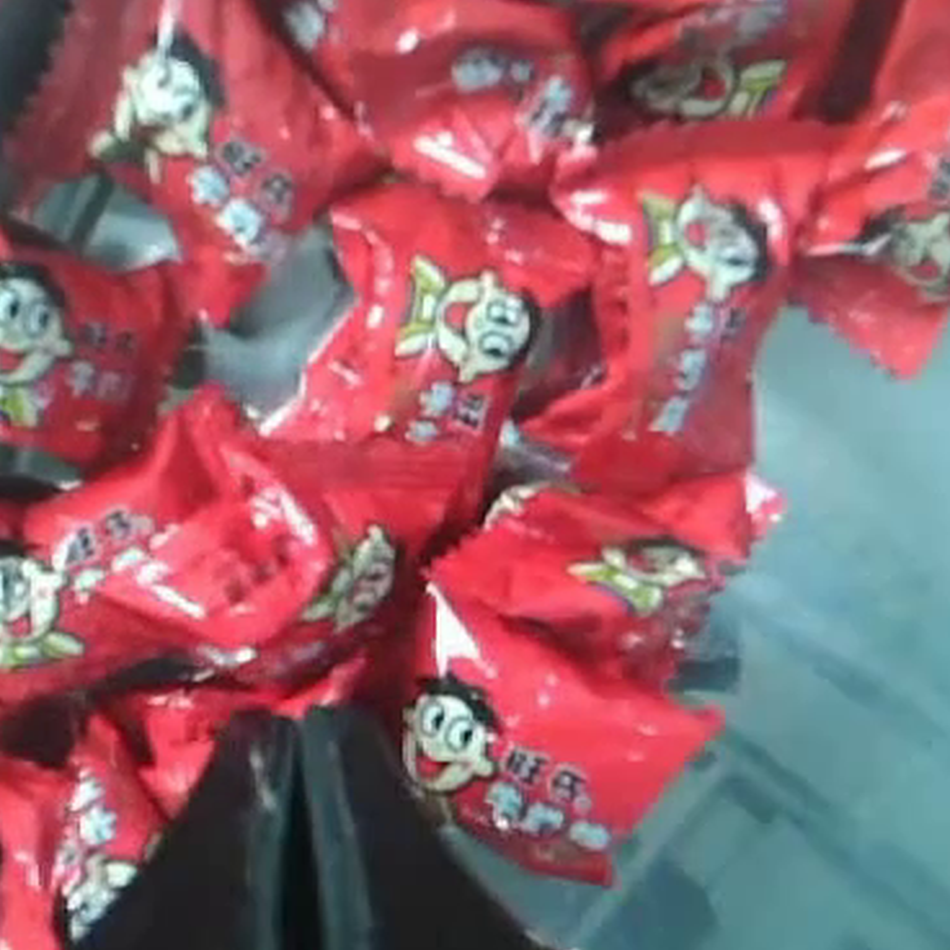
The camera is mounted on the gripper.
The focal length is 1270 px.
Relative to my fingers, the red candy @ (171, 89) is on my left.
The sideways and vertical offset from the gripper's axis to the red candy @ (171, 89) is 1 cm to the left and 6 cm up.
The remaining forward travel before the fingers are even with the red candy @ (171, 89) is 3 cm.
